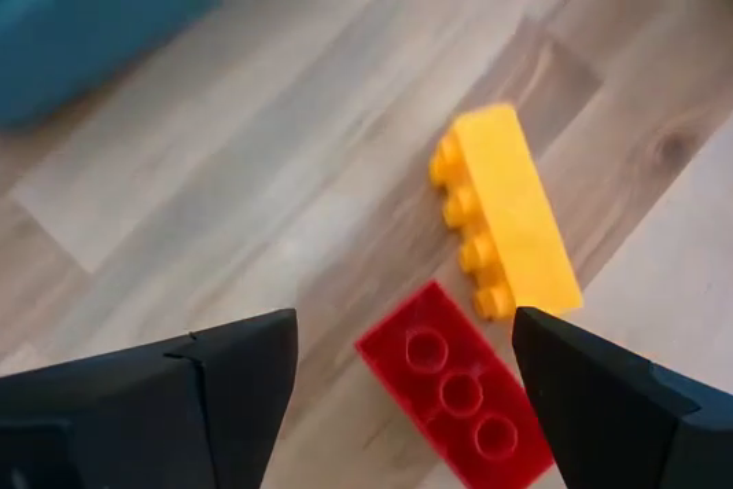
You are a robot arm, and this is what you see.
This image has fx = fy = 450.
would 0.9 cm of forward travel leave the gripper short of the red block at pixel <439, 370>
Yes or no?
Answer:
yes
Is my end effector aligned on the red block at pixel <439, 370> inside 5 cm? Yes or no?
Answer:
yes
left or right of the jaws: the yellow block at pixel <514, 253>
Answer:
right
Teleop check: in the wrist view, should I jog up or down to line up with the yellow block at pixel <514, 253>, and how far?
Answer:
up 0.9 cm
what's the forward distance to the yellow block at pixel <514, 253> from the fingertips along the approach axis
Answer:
3.0 cm
